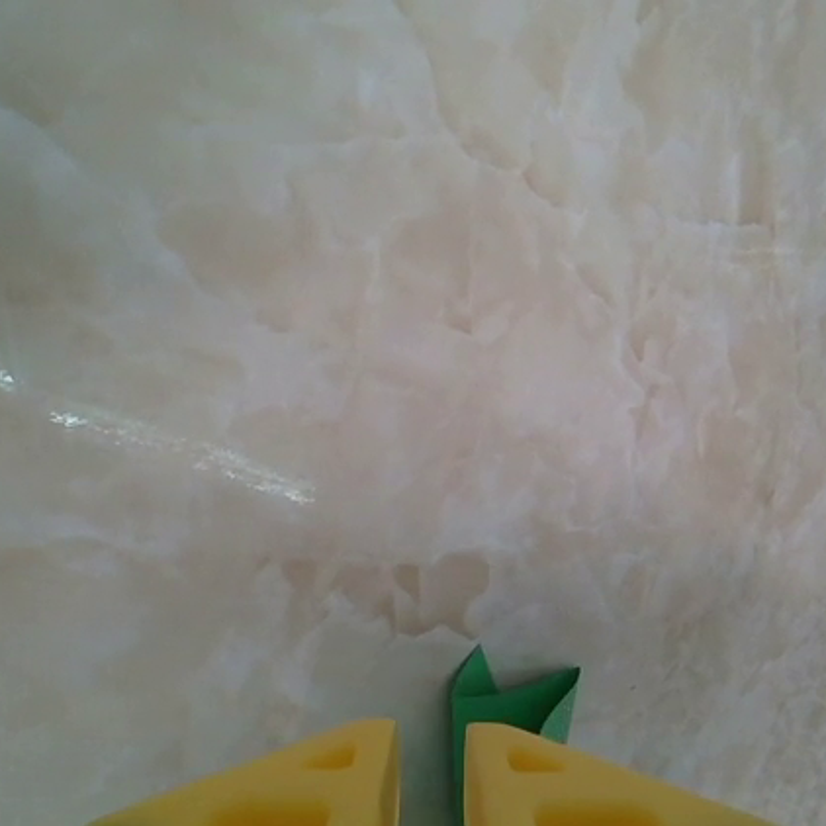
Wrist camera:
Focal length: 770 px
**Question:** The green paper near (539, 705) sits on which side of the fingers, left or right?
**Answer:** right

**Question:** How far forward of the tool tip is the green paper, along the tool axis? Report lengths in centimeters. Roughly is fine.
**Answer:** 14 cm

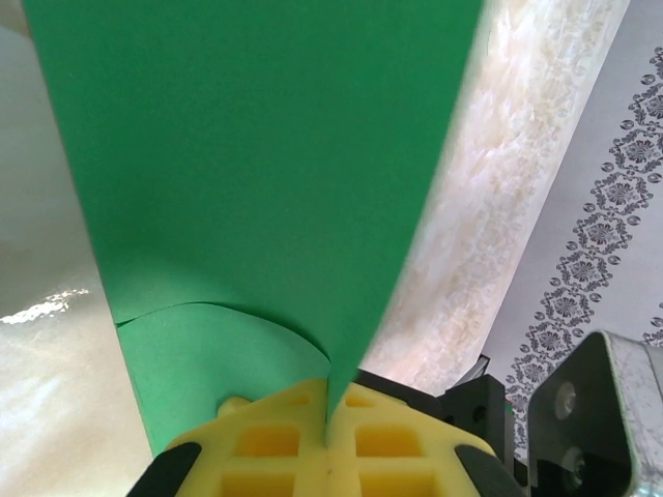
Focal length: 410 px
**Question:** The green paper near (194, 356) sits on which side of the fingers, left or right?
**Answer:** left

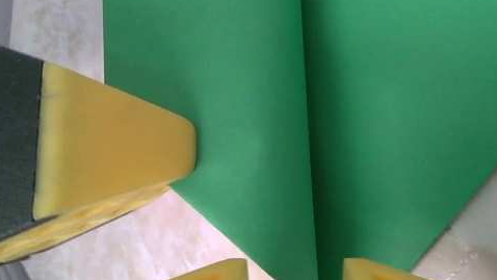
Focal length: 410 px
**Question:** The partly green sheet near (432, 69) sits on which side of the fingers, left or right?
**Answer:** right

